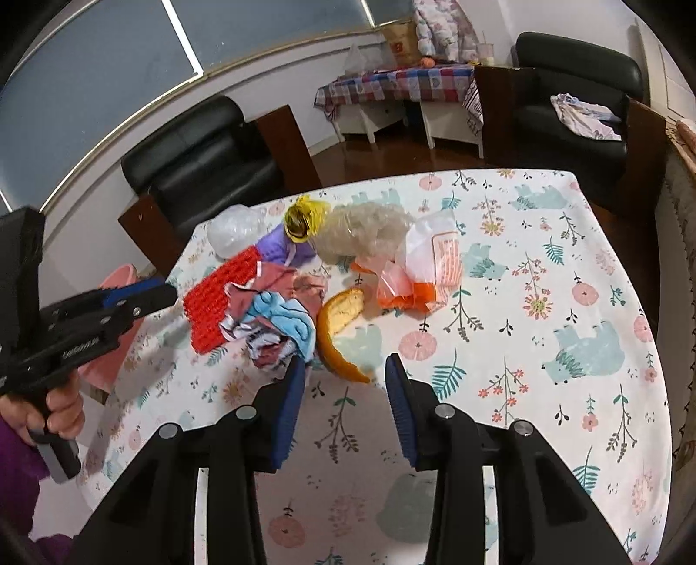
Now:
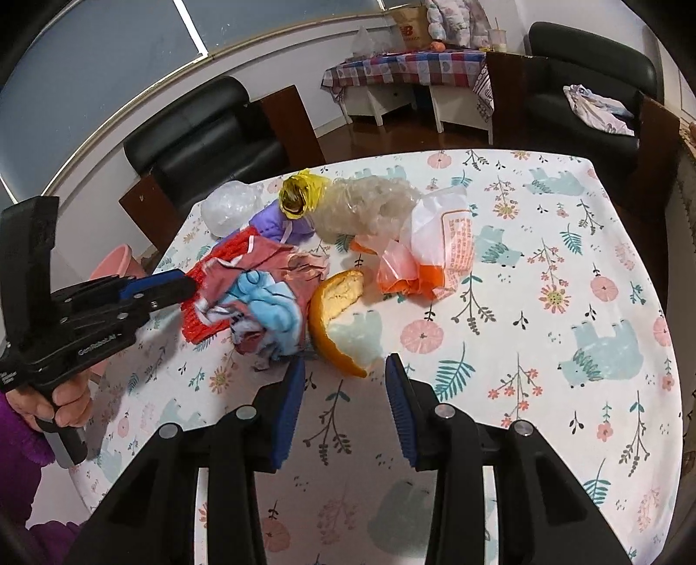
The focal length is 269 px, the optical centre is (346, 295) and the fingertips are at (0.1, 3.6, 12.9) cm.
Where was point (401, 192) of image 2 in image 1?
[396, 218]
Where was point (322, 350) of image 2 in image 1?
[328, 360]
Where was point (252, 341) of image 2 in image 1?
[272, 354]
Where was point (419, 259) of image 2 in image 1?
[413, 278]
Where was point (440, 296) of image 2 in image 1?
[432, 309]
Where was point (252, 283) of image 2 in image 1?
[266, 303]
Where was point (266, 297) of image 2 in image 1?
[283, 312]
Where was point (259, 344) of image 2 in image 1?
[278, 356]
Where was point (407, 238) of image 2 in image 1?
[402, 259]
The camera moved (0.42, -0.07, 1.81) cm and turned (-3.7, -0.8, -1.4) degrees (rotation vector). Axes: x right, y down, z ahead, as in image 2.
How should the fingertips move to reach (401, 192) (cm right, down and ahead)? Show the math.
In image 1: (396, 218)
Lens distortion: small
Without the rotation = (396, 218) rotated by (3.7, 0.8, 1.4) degrees = (403, 200)
Parallax in y = 200 - 192 = 8 px, too small to triangulate
Depth by eye ~ 14.5 cm
Right of the camera ~ 3.2 cm
Down from the camera ~ -5.9 cm
From the fingertips = (right, down, depth) - fingertips = (3.2, -5.9, 14.5) - (0.1, 3.6, 12.9) = (3.1, -9.5, 1.6) cm
Between the fingers? no
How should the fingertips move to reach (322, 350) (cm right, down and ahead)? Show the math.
In image 1: (328, 360)
Lens distortion: small
Without the rotation = (328, 360) rotated by (3.7, 0.8, 1.4) degrees = (331, 341)
Parallax in x = 331 - 322 = 9 px, too small to triangulate
Depth by eye ~ 13.6 cm
Right of the camera = (x - centre x) * depth / focal length = (322 - 346) * 13.6 / 269 = -1.2 cm
Down from the camera = (y - centre y) * depth / focal length = (350 - 295) * 13.6 / 269 = 2.8 cm
From the fingertips = (right, down, depth) - fingertips = (-1.2, 2.8, 13.6) - (0.1, 3.6, 12.9) = (-1.3, -0.8, 0.7) cm
Between the fingers? maybe
